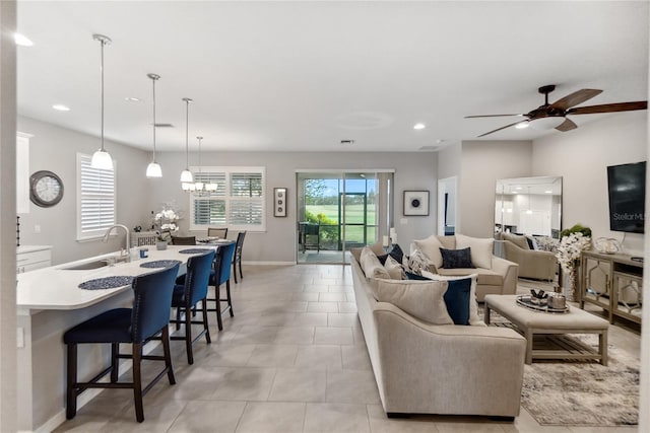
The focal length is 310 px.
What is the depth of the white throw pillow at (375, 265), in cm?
296.1
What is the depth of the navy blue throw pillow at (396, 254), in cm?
360.0
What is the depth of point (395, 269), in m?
2.832
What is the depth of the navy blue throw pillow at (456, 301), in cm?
220.9
